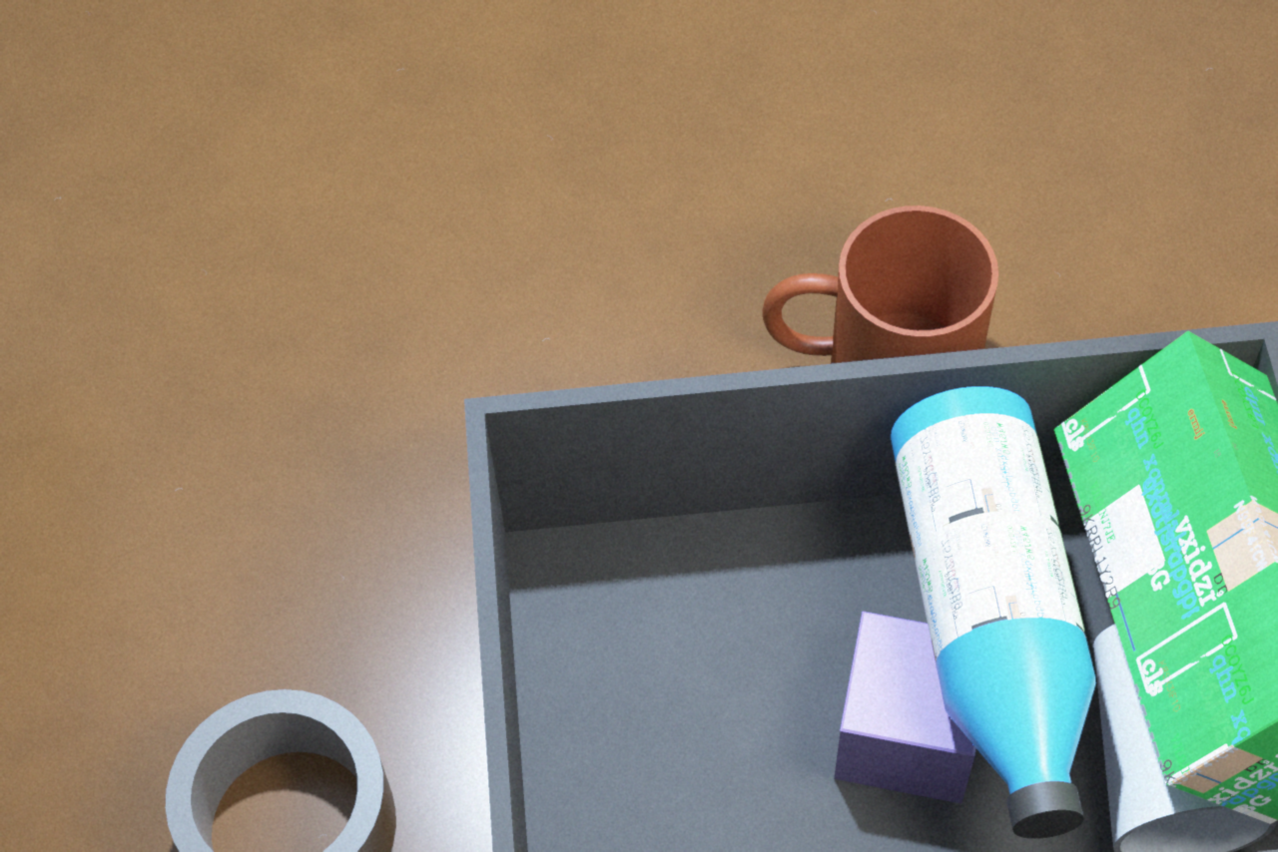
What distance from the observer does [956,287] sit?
44.02 inches

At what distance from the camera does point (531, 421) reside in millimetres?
1008

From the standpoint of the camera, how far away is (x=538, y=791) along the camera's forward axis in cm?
102.7

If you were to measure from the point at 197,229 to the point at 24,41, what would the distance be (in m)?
0.181

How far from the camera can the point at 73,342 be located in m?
1.168

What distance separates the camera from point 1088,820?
39.85 inches

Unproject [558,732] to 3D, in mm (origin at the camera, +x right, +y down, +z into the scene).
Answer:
(-39, 147, 1042)

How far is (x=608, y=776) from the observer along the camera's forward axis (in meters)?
1.030

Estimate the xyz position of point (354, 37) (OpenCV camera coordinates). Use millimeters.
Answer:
(-166, -228, 1272)

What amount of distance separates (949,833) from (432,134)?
0.494m

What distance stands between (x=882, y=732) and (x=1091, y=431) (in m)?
0.170

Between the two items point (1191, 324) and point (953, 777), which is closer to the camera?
point (953, 777)

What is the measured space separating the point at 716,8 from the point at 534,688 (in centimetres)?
44.4

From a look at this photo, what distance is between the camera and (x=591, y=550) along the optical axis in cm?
109.2

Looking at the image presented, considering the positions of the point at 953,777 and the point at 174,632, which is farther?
the point at 174,632

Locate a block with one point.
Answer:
(900,716)

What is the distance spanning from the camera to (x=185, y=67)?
4.146 feet

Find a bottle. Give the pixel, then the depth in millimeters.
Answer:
[997,595], 933 millimeters
